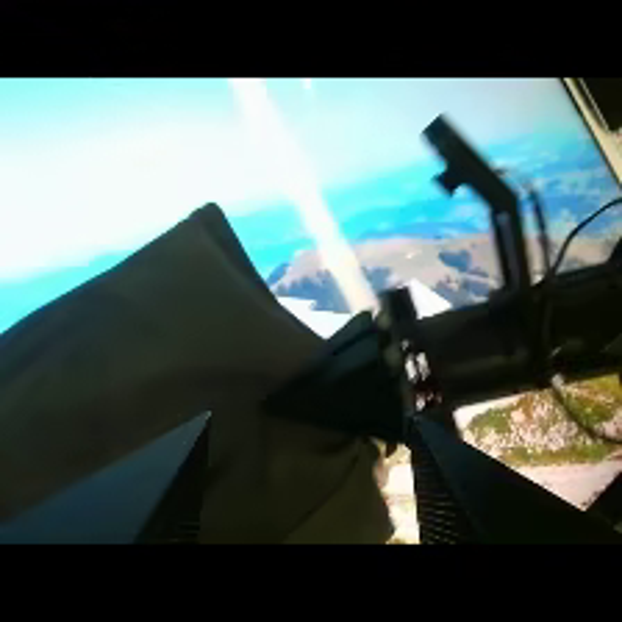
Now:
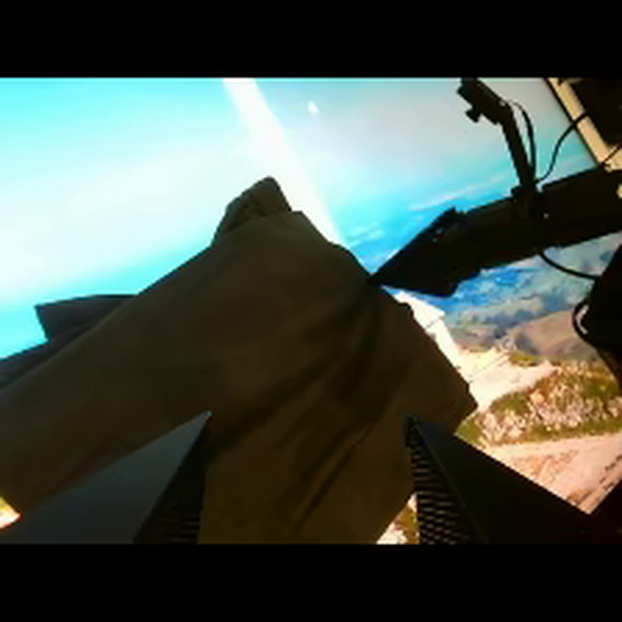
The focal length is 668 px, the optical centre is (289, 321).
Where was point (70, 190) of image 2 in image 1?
[64, 170]
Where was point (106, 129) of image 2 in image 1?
[102, 106]
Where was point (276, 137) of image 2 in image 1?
[277, 119]
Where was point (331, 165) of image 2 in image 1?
[333, 149]
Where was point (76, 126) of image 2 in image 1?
[70, 103]
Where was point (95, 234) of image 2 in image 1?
[90, 217]
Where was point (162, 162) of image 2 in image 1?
[160, 142]
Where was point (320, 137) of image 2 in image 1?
[322, 120]
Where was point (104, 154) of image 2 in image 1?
[99, 133]
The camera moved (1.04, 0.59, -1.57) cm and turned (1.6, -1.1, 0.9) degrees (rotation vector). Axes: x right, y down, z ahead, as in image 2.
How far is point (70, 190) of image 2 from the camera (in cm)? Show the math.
Match in image 1: (64, 170)
Lens distortion: small
Corrected for the turn = (64, 170) rotated by (-1.6, 1.1, -0.9) degrees = (77, 194)
Shift in x = 77 - 70 = 7 px, too small to triangulate
Estimated depth ≈ 53.9 cm
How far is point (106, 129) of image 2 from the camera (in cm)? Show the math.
Match in image 1: (102, 106)
Lens distortion: small
Corrected for the turn = (102, 106) rotated by (-1.6, 1.1, -0.9) degrees = (114, 130)
Shift in x = 114 - 106 = 8 px, too small to triangulate
Estimated depth ≈ 57.6 cm
